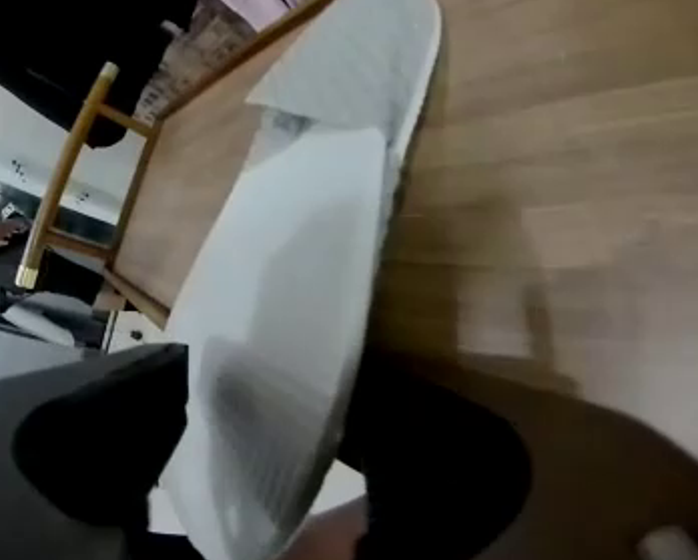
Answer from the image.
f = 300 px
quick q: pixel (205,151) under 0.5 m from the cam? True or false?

True

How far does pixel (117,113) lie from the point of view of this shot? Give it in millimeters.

351

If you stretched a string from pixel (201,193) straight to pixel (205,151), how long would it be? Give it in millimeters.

55

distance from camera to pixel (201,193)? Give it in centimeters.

25.2

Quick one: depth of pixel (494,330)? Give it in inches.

4.0

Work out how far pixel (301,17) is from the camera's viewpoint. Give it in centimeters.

19.4

